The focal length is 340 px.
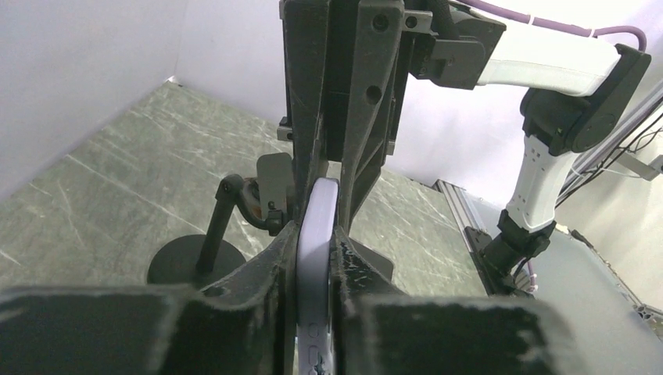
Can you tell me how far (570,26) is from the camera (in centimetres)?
35.6

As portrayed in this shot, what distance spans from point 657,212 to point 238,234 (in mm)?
1488

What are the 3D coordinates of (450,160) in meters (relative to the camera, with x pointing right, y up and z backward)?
(0.315, 0.077, -0.885)

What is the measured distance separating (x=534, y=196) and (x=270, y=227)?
43.9 centimetres

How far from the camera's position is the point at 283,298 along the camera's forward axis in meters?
0.09

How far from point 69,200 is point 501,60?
0.49m

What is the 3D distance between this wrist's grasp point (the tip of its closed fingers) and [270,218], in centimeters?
17.4

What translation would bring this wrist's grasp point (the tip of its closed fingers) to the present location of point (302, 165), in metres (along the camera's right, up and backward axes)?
(-0.008, 0.030, -0.020)

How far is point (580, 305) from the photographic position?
72.1 cm

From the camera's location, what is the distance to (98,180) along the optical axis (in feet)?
1.44

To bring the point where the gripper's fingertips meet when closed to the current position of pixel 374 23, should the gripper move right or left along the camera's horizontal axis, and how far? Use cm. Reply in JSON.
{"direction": "right", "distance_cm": 2.7}

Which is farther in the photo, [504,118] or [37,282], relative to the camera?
[504,118]

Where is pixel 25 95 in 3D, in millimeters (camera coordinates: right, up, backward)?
(-324, 100, -354)

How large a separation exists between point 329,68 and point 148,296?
158mm

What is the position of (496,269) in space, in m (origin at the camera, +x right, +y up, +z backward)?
(0.325, -0.158, -0.660)

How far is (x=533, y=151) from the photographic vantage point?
486 mm

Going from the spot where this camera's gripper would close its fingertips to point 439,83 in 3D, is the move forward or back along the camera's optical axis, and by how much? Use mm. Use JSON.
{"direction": "forward", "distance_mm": 126}

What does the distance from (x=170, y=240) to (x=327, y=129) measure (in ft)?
1.05

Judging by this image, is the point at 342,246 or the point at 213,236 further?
the point at 213,236

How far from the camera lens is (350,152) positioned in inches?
6.47

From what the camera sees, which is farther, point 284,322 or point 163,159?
point 163,159

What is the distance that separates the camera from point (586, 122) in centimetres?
38.9

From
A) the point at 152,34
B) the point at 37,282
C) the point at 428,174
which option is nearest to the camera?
the point at 37,282

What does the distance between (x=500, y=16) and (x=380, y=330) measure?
360 mm

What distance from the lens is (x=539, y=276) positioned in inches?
29.21

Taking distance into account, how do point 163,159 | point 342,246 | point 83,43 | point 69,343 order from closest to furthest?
1. point 69,343
2. point 342,246
3. point 83,43
4. point 163,159

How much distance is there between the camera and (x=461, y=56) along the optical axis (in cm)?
26.1
